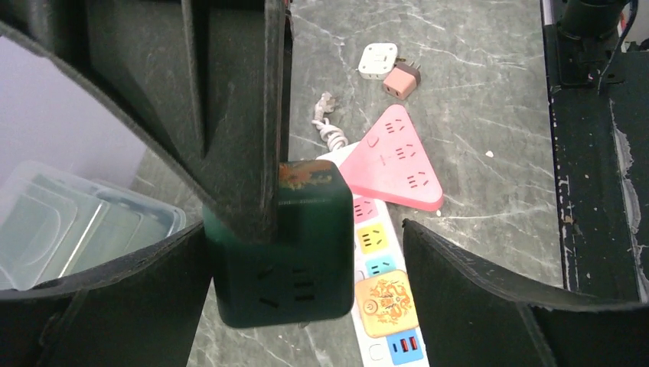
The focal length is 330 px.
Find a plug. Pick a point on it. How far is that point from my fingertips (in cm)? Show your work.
Where the fingertips would meet: at (310, 224), depth ≈ 14.9 cm
Plug: at (402, 80), depth ≈ 50.3 cm
Ahead = object depth - fingertip depth = 50.3 - 14.9 = 35.4 cm
Right of the fingertips ≈ 12.6 cm
Down from the fingertips ≈ -17.7 cm
Straight-line distance = sqrt(ahead^2 + right^2 + down^2) = sqrt(35.4^2 + 12.6^2 + (-17.7)^2) = 41.5 cm
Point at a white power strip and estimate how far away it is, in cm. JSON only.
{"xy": [397, 349], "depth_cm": 35.8}
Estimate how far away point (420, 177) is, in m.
0.40
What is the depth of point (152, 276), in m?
0.09
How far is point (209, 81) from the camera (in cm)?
9.8
